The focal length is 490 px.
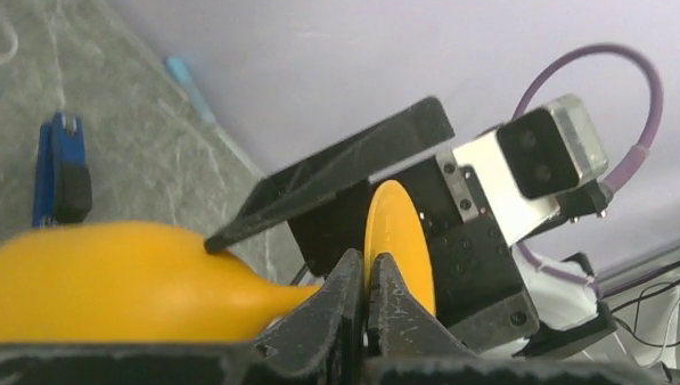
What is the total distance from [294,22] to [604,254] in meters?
0.552

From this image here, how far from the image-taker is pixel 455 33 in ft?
2.010

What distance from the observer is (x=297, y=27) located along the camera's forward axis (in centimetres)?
68.9

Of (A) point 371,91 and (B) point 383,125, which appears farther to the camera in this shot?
(A) point 371,91

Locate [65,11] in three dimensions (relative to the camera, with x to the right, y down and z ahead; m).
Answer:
(-0.355, -0.235, 0.680)

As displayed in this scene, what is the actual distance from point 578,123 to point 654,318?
2.194ft

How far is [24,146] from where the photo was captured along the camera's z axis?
0.549m

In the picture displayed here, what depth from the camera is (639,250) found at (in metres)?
0.655

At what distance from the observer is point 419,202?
0.820ft

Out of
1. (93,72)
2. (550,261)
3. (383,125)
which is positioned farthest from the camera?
(93,72)

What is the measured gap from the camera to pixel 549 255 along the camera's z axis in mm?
712

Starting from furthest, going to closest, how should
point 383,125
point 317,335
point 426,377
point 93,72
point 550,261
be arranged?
point 93,72 → point 550,261 → point 383,125 → point 317,335 → point 426,377

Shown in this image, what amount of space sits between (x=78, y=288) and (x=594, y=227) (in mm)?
665

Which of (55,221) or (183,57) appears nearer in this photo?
(55,221)

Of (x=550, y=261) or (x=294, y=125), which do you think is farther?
(x=294, y=125)

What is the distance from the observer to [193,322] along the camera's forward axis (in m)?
0.176

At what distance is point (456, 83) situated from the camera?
64.2 cm

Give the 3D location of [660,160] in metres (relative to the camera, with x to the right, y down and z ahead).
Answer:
(0.411, -0.042, 0.589)

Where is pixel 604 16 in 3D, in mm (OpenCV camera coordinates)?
(306, -204, 540)

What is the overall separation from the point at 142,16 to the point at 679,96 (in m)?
0.751

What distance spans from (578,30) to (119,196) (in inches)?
22.46

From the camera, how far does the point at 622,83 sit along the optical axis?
1.854 ft
